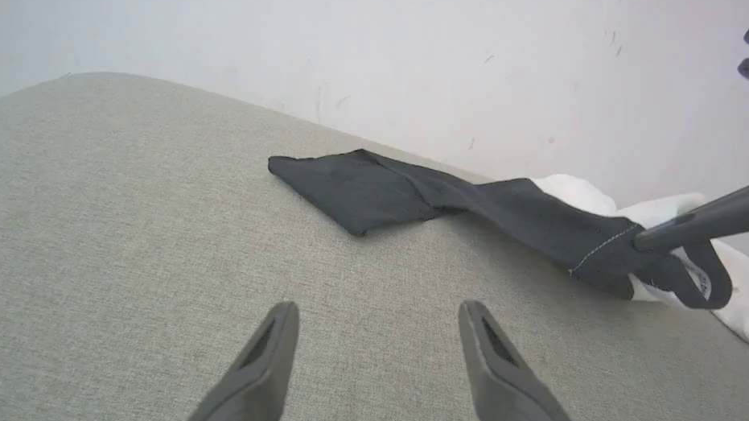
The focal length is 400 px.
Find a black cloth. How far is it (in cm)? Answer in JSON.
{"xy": [376, 191], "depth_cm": 35.0}
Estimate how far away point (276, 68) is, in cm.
61.9
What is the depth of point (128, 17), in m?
0.58
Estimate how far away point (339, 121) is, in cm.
66.6
